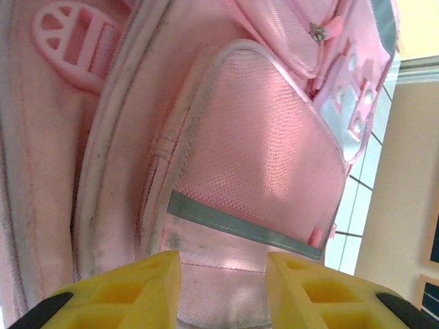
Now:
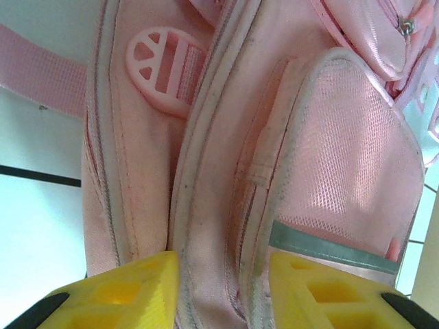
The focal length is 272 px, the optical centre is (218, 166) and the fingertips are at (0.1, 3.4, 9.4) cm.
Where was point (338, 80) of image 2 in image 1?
[246, 69]
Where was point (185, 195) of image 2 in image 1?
[97, 164]
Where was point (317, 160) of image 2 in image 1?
[223, 140]
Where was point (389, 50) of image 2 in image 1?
[300, 50]
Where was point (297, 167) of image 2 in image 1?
[200, 144]
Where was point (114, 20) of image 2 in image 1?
out of view
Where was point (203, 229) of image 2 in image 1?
[113, 199]
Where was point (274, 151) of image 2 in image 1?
[177, 127]
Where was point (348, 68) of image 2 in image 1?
[257, 60]
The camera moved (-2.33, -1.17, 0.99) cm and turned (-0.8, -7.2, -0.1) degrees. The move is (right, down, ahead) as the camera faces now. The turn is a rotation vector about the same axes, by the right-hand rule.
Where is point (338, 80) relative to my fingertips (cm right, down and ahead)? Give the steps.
In image 1: (246, 69)
Lens distortion: small
Without the rotation = (246, 69) rotated by (0.8, 7.2, 0.1) degrees = (282, 63)
Disparity in x = 282 - 338 = -56 px
Pixels from centre = 282 - 218 = 64 px
Depth = (focal length × move right - pixels from centre × move ahead) / disparity = (272 × (-2.33) - 64 × 0.99) / (-56) = (-633.76 - 63.36) / (-56) = -697.12 / (-56) = 12.4 cm
Right of the camera = (x - centre x) × depth / focal length = (338 - 218) × 12.4 / 272 = 5.5 cm
Down from the camera = (y - centre y) × depth / focal length = (80 - 166) × 12.4 / 272 = -3.9 cm
Offset = (right, down, depth) - fingertips = (5.5, -3.9, 12.4) - (0.1, 3.4, 9.4) = (5.4, -7.3, 3.0) cm
Would closing now pinch that exact spot? no
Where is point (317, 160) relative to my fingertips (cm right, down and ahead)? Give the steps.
In image 1: (223, 140)
Lens distortion: small
Without the rotation = (223, 140) rotated by (0.8, 7.2, 0.1) degrees = (258, 136)
Disparity in x = 258 - 317 = -59 px
Pixels from centre = 258 - 218 = 40 px
Depth = (focal length × move right - pixels from centre × move ahead) / disparity = (272 × (-2.33) - 40 × 0.99) / (-59) = (-633.76 - 39.6) / (-59) = -673.36 / (-59) = 11.4 cm
Right of the camera = (x - centre x) × depth / focal length = (317 - 218) × 11.4 / 272 = 4.1 cm
Down from the camera = (y - centre y) × depth / focal length = (160 - 166) × 11.4 / 272 = -0.3 cm
Offset = (right, down, depth) - fingertips = (4.1, -0.3, 11.4) - (0.1, 3.4, 9.4) = (4.0, -3.7, 2.0) cm
Would closing now pinch that exact spot? no
